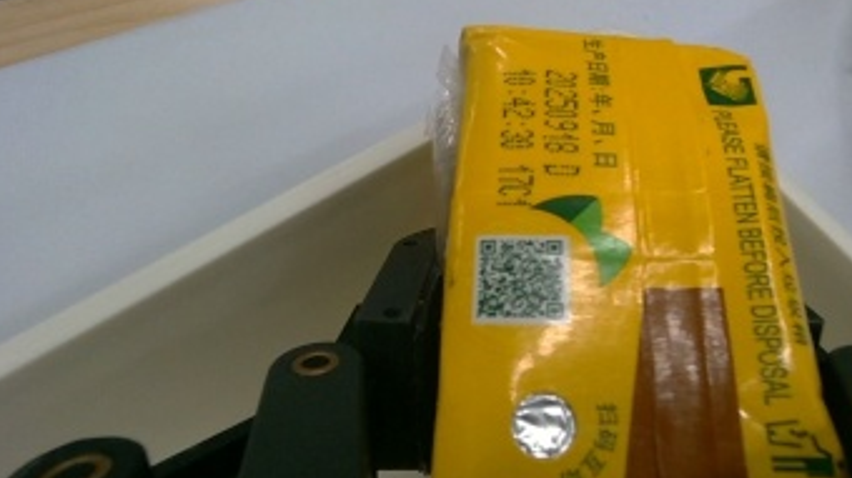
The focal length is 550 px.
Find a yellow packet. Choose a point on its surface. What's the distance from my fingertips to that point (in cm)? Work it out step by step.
Where the fingertips would meet: at (554, 275), depth ≈ 11.2 cm
Yellow packet: at (637, 439), depth ≈ 6.4 cm
Forward = object depth − fingertip depth = 6.4 − 11.2 = -4.8 cm
Right of the fingertips ≈ 0.6 cm
Down from the fingertips ≈ 1.9 cm
Total distance = √(forward² + right² + down²) = √((-4.8)² + 0.6² + 1.9²) = 5.2 cm
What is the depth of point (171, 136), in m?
0.188
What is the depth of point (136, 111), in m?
0.190
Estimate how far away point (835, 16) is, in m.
0.251
